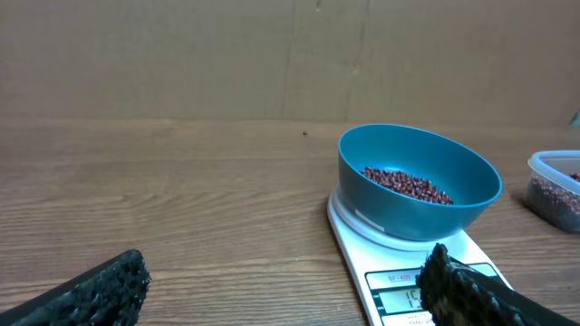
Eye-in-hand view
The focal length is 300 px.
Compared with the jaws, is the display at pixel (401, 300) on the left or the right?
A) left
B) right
B
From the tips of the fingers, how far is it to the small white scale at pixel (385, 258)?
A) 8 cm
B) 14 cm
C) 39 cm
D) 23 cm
D
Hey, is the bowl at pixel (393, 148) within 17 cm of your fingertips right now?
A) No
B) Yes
A
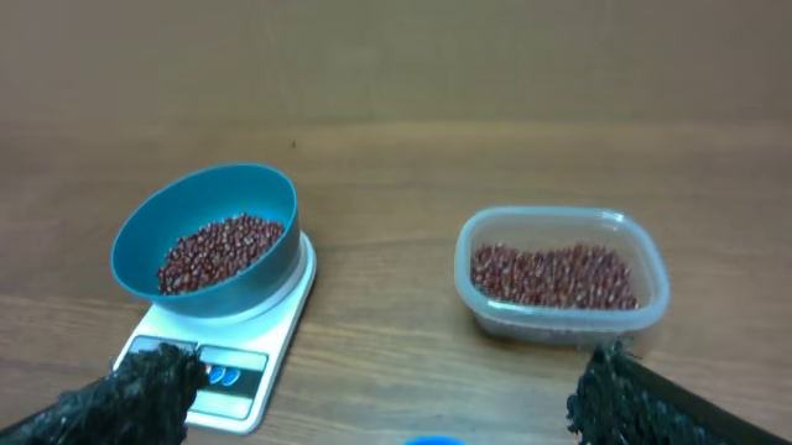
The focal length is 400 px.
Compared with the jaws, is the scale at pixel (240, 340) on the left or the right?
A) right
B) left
B
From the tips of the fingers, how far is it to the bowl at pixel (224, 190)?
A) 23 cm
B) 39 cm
B
